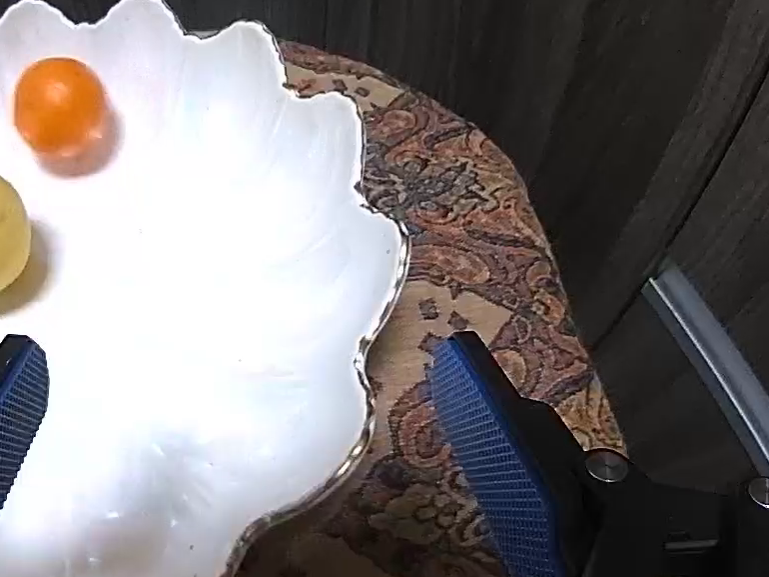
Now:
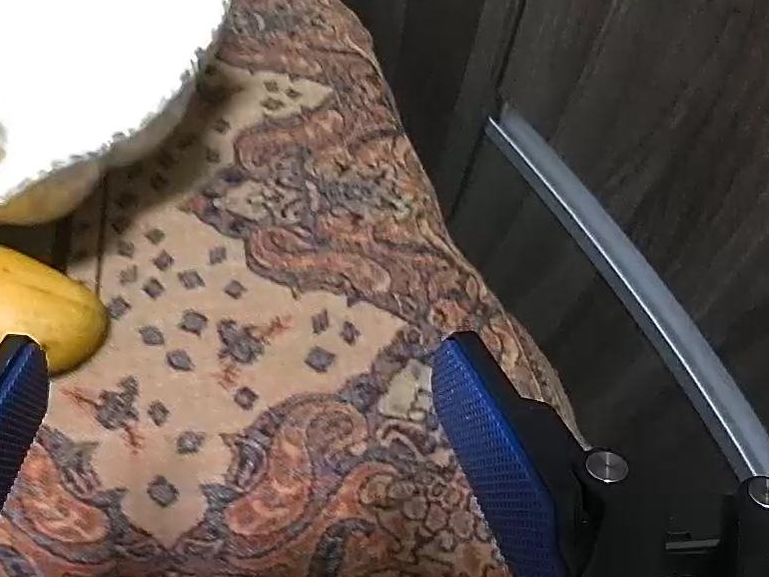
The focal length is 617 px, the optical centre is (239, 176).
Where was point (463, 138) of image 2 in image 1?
[615, 290]
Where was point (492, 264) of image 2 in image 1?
[626, 425]
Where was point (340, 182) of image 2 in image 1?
hidden
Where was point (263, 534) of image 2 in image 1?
out of view
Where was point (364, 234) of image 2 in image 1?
hidden
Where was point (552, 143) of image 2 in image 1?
[728, 325]
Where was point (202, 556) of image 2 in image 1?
out of view
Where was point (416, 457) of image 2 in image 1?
out of view
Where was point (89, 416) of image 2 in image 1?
out of view
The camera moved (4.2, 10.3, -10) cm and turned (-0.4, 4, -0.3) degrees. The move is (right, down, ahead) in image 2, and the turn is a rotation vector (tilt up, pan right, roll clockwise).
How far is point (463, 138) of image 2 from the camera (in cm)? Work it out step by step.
In image 1: (615, 290)
Lens distortion: too large to triangulate
Depth by eye ~ 45.9 cm
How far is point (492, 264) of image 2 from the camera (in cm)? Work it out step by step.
In image 1: (626, 425)
Lens distortion: too large to triangulate
Depth by eye ~ 46.5 cm
